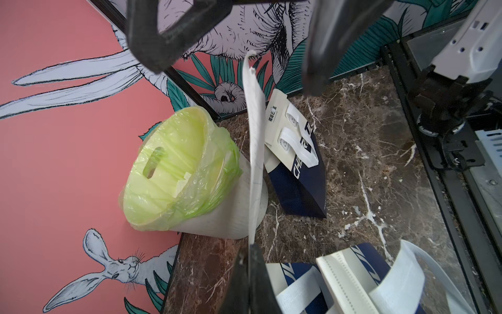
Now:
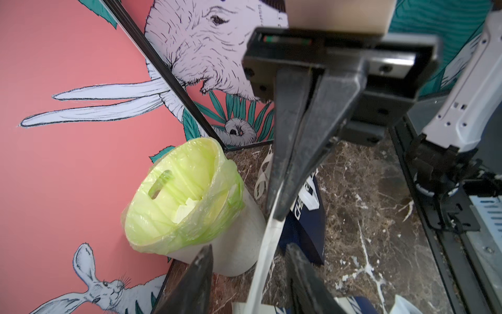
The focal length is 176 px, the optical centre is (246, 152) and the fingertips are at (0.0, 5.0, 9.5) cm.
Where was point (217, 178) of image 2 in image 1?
[208, 148]
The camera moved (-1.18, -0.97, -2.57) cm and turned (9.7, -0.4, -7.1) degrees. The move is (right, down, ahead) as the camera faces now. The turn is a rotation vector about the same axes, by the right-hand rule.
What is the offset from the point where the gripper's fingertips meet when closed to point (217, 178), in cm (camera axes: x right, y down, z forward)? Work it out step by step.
Match in image 1: (208, 148)
Lens distortion: small
Without the rotation = (208, 148) rotated by (-9.7, 0.4, 7.1) degrees = (208, 173)
Shift in x = 208 - 217 = -9 px, too small to triangulate
Depth: about 33.7 cm
Right of the camera: about -5.6 cm
Down from the camera: about 4.7 cm
From the fingertips = (right, down, depth) - fingertips = (-5.6, 4.7, 33.7) - (0.0, 5.0, 9.5) = (-5.6, -0.3, 24.2) cm
Between the fingers? no
